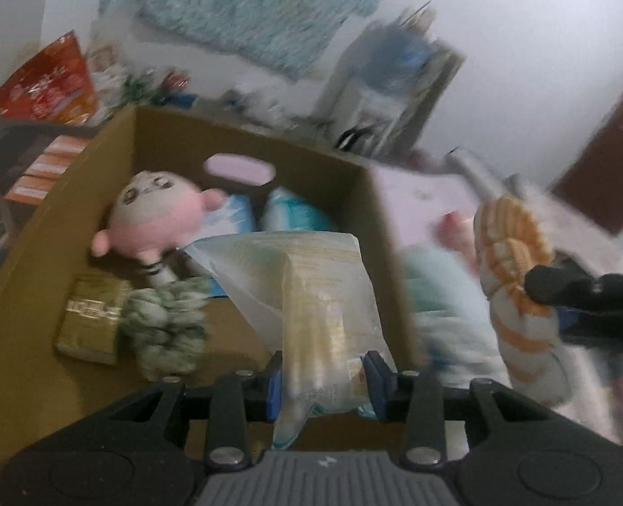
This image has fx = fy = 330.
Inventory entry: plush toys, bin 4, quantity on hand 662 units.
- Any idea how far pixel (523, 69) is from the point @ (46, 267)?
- It comes to 2493 mm.
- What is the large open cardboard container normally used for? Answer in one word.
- Storage
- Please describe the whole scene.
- A black gripper holds a clear plastic packet over an open cardboard box that contains a pink and white plush toy, a green scrunched fabric item and a small gold-coloured box. To the right, a second gripper is near a striped orange and white cloth item. In the background are a red bag, assorted clutter and a pale wall.
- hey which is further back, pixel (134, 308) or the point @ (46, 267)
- Farther: pixel (134, 308)
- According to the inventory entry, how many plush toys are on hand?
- 662 units
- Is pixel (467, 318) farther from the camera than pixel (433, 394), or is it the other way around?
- Pixel (467, 318), it's more distant.
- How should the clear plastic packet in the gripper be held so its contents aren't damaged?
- Gently, without squeezing hard.
